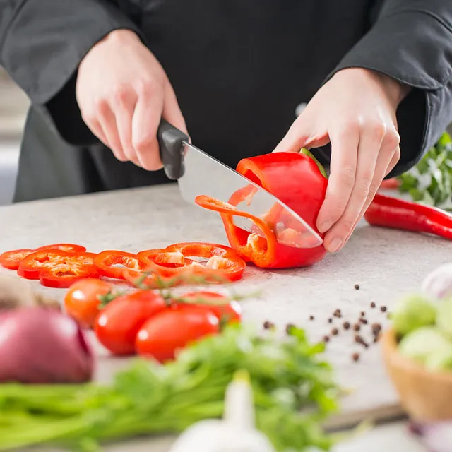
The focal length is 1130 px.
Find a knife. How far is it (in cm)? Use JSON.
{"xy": [223, 186], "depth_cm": 89.4}
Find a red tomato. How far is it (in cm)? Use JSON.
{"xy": [174, 331], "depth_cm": 70.0}
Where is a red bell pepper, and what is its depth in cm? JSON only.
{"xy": [289, 191], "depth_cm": 86.7}
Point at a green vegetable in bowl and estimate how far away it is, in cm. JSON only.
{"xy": [412, 313], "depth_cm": 64.9}
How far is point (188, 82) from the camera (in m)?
1.096
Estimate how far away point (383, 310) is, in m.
0.793
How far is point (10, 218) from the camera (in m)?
1.026
